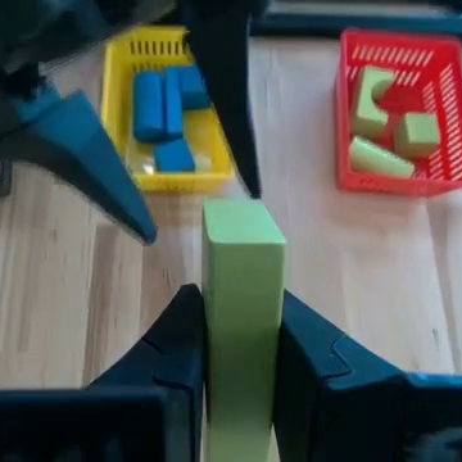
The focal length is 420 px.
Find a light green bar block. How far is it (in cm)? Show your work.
Position in the image: (240, 262)
Edge pixels: (207, 328), (279, 330)
Size in the image = sqrt((279 - 207)**2 + (330 - 328)**2) = 72 px
Physical size ~ 1.4 cm
Depth = focal length * physical size / size in the image = 420 * 1.4 / 72 = 8.2 cm
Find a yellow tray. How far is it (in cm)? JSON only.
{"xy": [162, 109], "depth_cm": 39.5}
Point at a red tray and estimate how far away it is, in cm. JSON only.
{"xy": [408, 109], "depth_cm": 43.4}
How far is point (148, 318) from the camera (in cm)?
36.0
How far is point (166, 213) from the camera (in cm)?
39.1
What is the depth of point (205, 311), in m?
0.087
